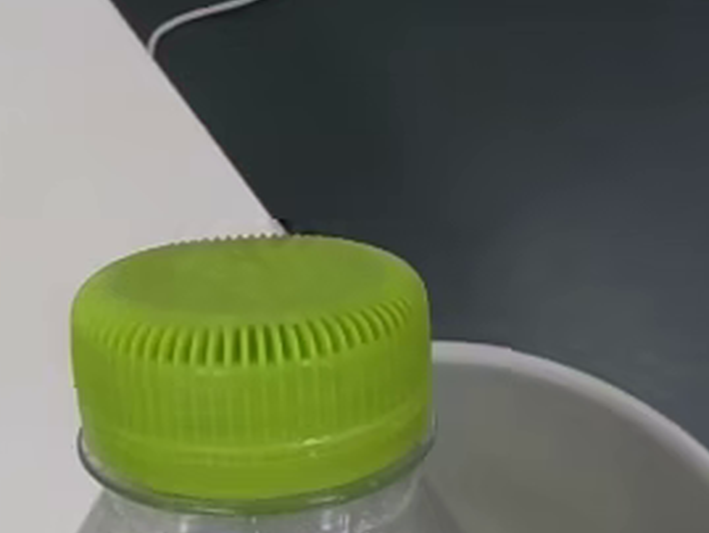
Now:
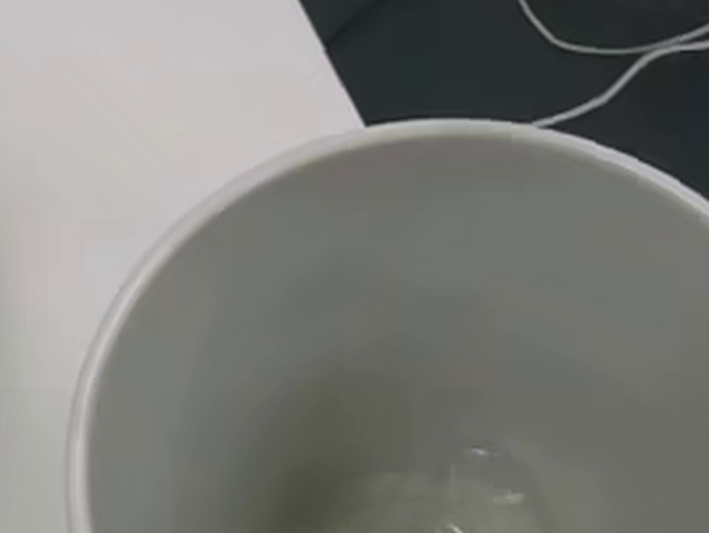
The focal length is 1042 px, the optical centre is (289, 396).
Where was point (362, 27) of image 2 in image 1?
out of view
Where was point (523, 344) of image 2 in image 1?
[442, 461]
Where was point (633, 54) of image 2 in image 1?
out of view
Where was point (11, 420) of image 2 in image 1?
out of view
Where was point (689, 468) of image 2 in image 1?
out of view
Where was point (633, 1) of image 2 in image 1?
out of view
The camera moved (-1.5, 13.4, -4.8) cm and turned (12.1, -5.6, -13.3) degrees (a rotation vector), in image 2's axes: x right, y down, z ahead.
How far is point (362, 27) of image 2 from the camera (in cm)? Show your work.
In image 1: out of view, so can't triangulate
Depth: about 162.0 cm
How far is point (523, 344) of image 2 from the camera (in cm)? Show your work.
In image 1: (442, 461)
Lens distortion: small
Corrected for the turn = (442, 461) rotated by (-12.1, 5.6, 13.3) degrees = (509, 738)
Disparity in y = 738 - 344 = 394 px
Pixels from centre = 738 - 396 = 342 px
Depth = (focal length * move down - pixels from centre * move ahead) / disparity = (1042 * 13.4 - 342 * (-4.8)) / 394 = (13962.8 - (-1641.6)) / 394 = 15604.4 / 394 = 39.6 cm
